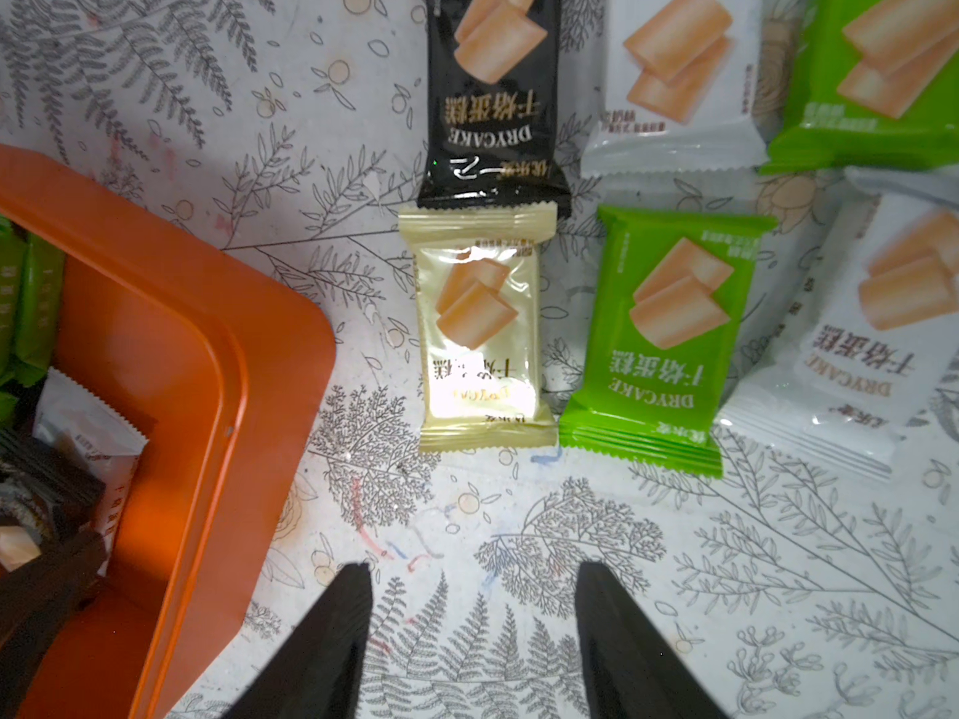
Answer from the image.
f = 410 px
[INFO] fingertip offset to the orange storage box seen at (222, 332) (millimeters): 74 to the left, then 38 up, then 47 forward
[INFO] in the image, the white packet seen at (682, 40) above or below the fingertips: above
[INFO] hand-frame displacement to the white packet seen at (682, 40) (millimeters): 60 to the right, then 109 up, then 84 forward
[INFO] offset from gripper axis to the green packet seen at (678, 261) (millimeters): 64 to the right, then 53 up
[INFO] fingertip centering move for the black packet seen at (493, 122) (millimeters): 5 to the right, then 89 up
